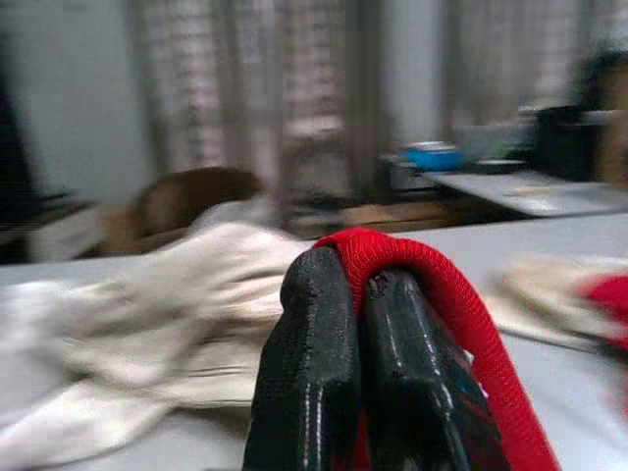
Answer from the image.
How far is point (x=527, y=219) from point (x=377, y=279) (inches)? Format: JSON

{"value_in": 41.9}

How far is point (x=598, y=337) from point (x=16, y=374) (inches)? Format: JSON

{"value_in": 24.1}

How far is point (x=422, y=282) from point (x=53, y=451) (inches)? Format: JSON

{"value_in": 15.3}

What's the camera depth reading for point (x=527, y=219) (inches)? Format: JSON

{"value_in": 39.7}

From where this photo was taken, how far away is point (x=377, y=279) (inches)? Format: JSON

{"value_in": 3.1}

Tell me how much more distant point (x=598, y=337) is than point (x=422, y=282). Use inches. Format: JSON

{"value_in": 13.7}

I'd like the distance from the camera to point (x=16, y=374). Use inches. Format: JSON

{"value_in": 15.8}

